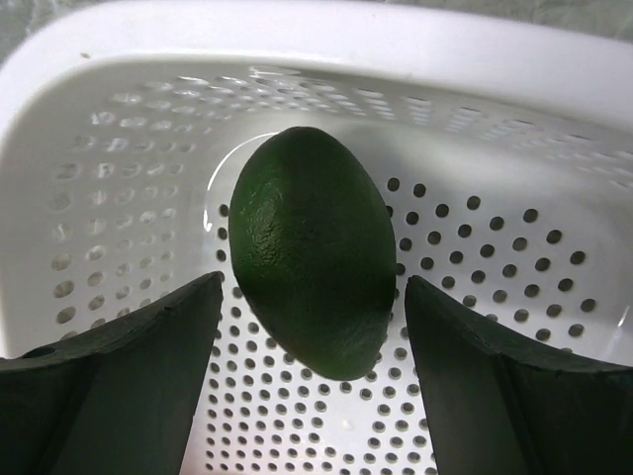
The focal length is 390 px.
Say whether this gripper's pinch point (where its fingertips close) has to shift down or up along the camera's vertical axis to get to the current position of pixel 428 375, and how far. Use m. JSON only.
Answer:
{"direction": "down", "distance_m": 0.023}

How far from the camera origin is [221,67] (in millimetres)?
83

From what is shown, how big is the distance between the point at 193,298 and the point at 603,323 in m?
0.156

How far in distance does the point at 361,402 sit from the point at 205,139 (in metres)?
0.148

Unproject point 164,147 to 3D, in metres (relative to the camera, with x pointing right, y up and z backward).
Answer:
(-0.062, 0.034, -0.150)

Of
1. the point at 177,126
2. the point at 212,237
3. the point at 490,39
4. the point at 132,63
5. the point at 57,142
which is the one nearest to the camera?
the point at 490,39

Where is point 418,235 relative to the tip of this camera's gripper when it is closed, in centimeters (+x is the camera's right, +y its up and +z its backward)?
(4.5, 1.9, -1.2)

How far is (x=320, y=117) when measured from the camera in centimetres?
15.2

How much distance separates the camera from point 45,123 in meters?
0.101

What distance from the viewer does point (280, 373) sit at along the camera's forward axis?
0.208 m

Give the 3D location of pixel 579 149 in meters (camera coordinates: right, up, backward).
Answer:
(0.063, 0.021, -0.095)

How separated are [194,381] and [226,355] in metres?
0.096

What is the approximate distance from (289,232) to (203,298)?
40 mm

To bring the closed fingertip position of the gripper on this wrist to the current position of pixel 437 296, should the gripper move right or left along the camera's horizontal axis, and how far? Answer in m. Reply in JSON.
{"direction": "right", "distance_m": 0.039}

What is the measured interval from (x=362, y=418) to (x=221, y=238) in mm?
118

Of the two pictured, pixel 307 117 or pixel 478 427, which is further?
pixel 307 117

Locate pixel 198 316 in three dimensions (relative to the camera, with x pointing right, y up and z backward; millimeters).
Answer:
(-41, -26, -125)

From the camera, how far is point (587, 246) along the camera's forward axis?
0.475 ft

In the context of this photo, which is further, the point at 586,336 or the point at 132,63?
the point at 586,336

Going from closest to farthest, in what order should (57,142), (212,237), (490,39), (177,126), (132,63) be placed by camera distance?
(490,39) < (132,63) < (57,142) < (177,126) < (212,237)

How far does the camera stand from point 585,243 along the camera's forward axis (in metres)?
0.145

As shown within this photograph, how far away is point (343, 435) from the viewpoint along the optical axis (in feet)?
0.688

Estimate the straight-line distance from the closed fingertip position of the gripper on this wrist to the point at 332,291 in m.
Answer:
0.031

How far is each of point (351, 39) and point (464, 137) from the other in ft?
0.272

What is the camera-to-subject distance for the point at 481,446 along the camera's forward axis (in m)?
0.076

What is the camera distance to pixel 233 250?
0.418 feet
